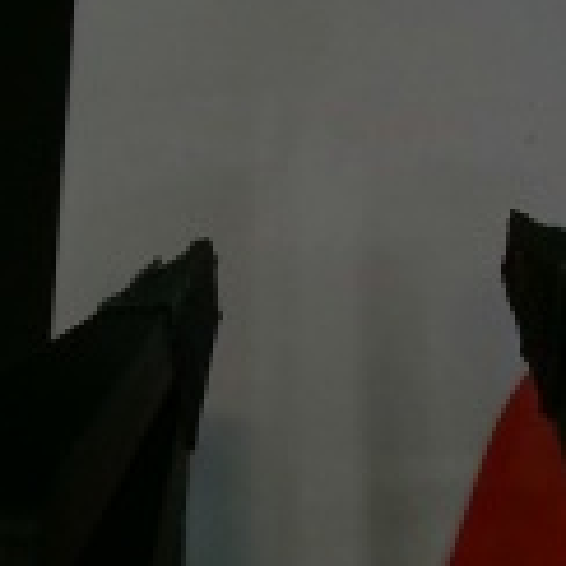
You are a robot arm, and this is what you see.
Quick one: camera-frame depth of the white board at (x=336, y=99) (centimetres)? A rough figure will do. 28
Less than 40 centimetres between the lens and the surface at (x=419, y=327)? Yes
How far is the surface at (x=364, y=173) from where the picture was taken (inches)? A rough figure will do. 11
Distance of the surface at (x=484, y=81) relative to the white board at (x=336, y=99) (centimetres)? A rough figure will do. 6
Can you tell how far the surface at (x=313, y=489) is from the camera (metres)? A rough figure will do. 0.26
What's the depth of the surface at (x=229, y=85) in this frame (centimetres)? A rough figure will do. 29
